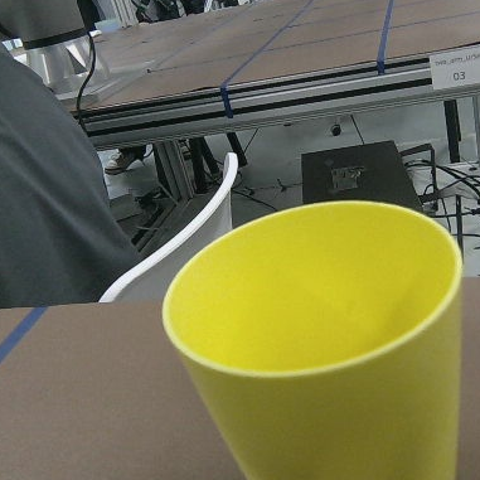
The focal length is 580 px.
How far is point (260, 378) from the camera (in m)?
0.129
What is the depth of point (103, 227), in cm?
75.9
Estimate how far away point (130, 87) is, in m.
1.072
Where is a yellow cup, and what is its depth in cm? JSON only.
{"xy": [314, 326], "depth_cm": 19.4}
